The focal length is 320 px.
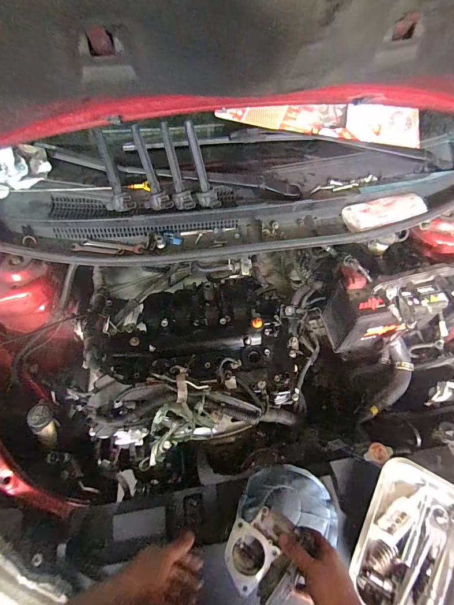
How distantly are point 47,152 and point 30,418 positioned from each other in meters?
0.599

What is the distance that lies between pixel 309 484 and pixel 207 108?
780mm

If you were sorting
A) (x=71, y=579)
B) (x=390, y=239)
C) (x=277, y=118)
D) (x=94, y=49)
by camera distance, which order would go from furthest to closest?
1. (x=390, y=239)
2. (x=277, y=118)
3. (x=71, y=579)
4. (x=94, y=49)

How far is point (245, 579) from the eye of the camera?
1.602 feet

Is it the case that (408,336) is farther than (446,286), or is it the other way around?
(408,336)

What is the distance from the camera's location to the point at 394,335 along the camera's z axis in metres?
0.816

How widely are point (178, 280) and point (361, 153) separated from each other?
26.13 inches

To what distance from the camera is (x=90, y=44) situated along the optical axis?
462 mm

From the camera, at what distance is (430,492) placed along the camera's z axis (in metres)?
0.633

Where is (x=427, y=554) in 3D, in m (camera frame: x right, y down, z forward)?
(0.357, 0.449, 0.577)

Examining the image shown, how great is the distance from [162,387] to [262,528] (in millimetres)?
291

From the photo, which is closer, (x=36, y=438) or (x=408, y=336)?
(x=36, y=438)

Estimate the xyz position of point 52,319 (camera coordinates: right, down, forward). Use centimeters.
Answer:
(-45.7, 4.5, 85.0)

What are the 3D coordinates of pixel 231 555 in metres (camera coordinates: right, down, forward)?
(0.007, 0.392, 0.500)

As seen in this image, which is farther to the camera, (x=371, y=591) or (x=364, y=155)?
(x=364, y=155)

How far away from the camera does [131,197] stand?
29.41 inches

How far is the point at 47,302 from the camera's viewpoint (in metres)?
0.841

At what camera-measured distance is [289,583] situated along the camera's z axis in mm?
477

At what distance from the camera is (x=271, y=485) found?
642 millimetres

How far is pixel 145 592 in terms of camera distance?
0.435 meters

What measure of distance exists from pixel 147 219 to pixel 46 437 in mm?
533

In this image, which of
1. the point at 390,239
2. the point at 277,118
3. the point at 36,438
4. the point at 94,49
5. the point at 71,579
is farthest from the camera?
the point at 390,239

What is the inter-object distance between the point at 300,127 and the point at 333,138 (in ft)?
0.276
